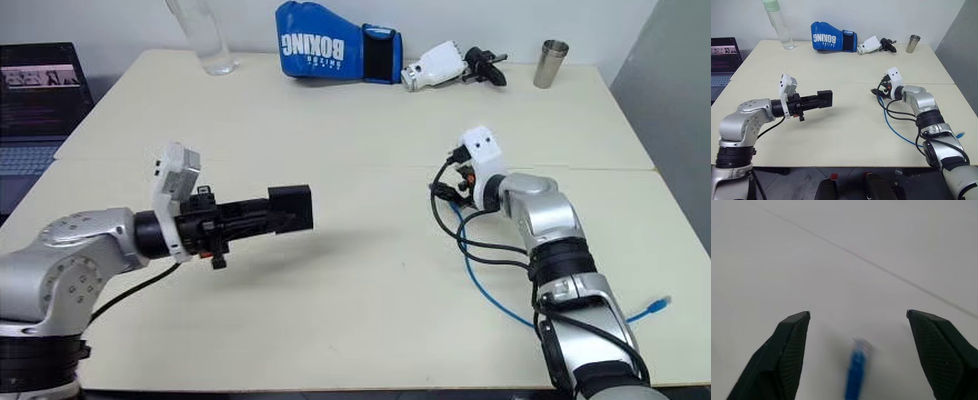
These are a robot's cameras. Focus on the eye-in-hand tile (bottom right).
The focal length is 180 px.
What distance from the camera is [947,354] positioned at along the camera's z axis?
0.213ft

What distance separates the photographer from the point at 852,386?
0.117 metres

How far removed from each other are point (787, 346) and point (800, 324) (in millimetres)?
18

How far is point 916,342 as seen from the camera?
93mm

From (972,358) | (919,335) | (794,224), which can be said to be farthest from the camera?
(794,224)

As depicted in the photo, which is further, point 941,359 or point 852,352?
point 852,352

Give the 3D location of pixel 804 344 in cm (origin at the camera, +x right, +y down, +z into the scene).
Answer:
(-2.0, 2.3, 8.8)

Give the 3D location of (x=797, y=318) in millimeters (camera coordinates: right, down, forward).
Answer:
(-22, 9, 85)

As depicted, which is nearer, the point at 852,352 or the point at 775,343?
the point at 775,343

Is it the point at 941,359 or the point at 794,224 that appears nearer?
the point at 941,359

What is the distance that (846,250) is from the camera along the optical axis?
0.191m

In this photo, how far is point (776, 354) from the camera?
6.1 cm

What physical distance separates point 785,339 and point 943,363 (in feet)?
0.197

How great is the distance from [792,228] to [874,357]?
0.190 metres

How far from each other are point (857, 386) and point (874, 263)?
0.114m

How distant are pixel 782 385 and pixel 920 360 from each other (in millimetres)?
65

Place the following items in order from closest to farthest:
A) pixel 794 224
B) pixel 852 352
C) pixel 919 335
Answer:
pixel 919 335
pixel 852 352
pixel 794 224

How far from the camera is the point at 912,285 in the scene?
16.2 centimetres

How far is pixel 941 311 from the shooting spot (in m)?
0.148

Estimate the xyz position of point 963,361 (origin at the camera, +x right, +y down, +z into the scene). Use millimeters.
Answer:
(39, 20, 58)

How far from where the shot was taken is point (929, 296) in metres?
0.154

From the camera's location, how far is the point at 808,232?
219 millimetres
